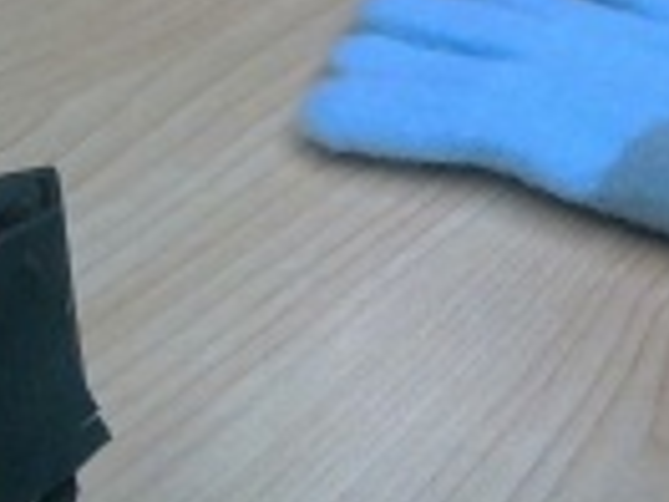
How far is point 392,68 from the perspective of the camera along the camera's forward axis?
21.1cm

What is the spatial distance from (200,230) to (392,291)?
36 millimetres

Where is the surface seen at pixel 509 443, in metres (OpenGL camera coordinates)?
(0.025, -0.027, -0.156)

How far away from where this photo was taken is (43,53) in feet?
0.771

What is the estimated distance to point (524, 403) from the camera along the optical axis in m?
0.161

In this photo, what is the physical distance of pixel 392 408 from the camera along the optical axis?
0.162m

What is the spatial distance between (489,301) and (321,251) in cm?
3.0

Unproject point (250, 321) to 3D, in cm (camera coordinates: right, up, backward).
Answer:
(-1.2, -1.1, -17.6)

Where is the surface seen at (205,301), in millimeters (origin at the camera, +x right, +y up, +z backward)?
(-20, -8, -180)

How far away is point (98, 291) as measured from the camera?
183mm

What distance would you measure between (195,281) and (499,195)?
5.4 cm

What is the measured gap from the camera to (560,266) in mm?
181

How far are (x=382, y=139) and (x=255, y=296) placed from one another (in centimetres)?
3.9

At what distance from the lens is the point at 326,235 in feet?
0.624

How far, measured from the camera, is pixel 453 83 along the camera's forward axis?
8.08 inches

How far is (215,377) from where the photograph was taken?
0.553ft

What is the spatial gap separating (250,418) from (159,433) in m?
0.013
